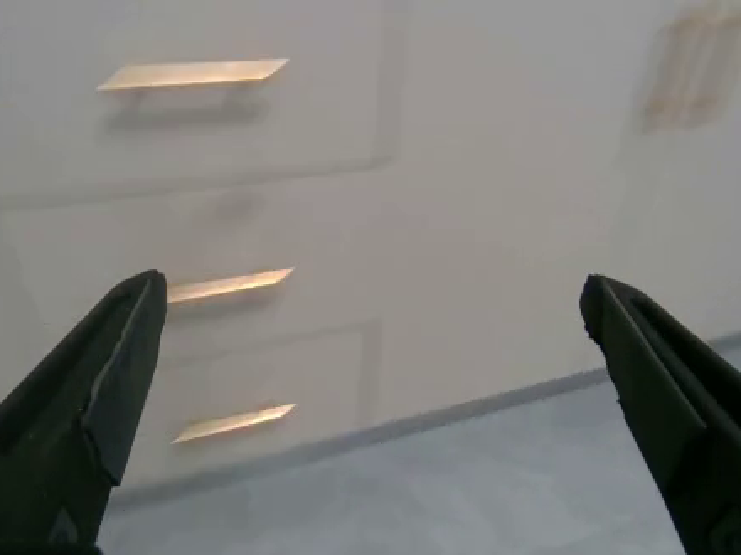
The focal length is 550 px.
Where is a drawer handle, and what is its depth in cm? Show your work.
Location: (147, 76)
Edge pixels: (109, 78), (276, 72)
Size in the image = √((276 - 109)² + (78 - 72)²) = 167 px
Physical size ≈ 15.0 cm
Depth = focal length × physical size / size in the image = 550 × 15.0 / 167 = 49.4 cm
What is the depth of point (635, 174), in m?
0.778
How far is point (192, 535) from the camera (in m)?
0.792
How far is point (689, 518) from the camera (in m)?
0.090
